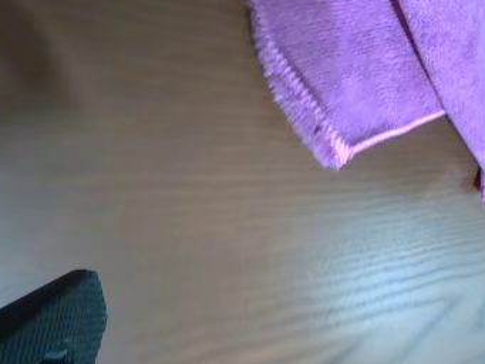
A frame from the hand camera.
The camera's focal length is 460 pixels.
**Question:** Am I supposed to move up or down in my camera frame to point at the purple cloth located at (x=423, y=17)? Answer "NOT_FOUND" if you can't see it.
**Answer:** Up.

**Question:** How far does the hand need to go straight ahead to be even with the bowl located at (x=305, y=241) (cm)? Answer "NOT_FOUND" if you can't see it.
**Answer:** NOT_FOUND

